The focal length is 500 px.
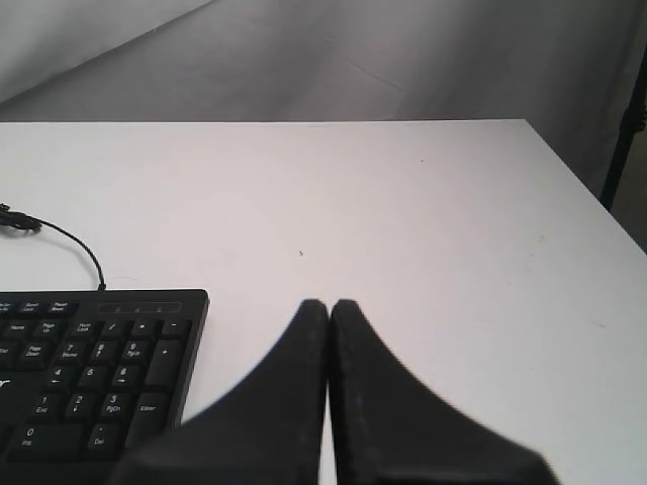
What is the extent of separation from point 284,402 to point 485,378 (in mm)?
289

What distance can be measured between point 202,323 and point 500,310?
22.0cm

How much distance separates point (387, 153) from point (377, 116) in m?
0.324

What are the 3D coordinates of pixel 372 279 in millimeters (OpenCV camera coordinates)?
(41, 46, 409)

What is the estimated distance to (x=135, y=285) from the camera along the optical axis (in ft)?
1.316

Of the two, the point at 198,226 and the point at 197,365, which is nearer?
the point at 197,365

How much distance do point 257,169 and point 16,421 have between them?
35.4 cm

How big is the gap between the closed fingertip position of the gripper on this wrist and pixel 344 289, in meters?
0.279

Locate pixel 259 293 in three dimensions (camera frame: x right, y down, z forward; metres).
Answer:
(-0.050, 0.056, 0.394)

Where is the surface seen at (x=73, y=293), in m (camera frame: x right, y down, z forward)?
(-0.179, 0.051, 0.360)

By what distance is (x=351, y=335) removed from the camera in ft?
0.312

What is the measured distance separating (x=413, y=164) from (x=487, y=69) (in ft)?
1.291

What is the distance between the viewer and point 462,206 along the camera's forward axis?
0.505 meters

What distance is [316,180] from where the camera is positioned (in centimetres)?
55.0

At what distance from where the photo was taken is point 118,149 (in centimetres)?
61.6

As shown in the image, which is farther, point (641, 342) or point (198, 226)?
point (198, 226)

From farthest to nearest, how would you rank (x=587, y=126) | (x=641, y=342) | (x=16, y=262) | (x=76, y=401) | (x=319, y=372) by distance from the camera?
(x=587, y=126)
(x=16, y=262)
(x=641, y=342)
(x=76, y=401)
(x=319, y=372)

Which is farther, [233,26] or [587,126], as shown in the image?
[587,126]

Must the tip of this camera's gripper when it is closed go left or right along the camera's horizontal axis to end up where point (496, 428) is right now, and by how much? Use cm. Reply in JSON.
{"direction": "right", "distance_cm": 10.1}

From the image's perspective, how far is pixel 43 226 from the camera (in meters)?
0.474

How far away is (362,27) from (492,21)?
0.703 ft

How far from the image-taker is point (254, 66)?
0.847 meters

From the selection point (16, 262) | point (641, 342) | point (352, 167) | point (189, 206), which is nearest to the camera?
point (641, 342)

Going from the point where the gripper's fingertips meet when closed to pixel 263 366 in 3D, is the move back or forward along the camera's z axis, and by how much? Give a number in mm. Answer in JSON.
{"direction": "back", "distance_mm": 36}

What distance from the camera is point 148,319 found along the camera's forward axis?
1.099ft

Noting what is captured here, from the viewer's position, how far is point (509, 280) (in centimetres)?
40.9

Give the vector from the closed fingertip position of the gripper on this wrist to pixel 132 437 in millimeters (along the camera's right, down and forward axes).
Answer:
(-102, 80, 146)
